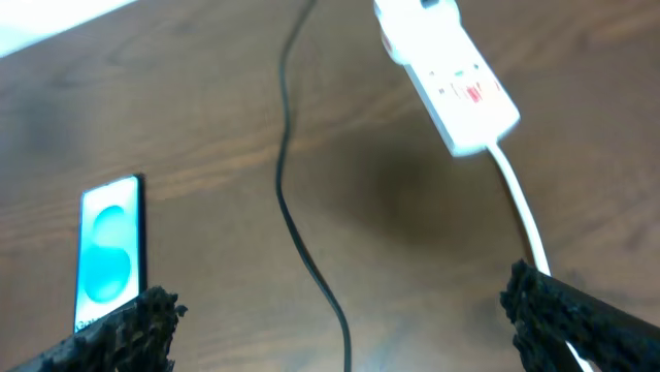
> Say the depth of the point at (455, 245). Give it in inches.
I'd say 11.0 inches.
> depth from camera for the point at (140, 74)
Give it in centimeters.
Roughly 43.4 centimeters.
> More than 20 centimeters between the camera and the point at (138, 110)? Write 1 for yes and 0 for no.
1
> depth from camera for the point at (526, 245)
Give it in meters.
I'd estimate 0.268 meters.
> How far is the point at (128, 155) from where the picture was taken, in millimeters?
It's about 389 millimeters away.
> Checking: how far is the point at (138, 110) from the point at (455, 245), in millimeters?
About 392 millimeters.
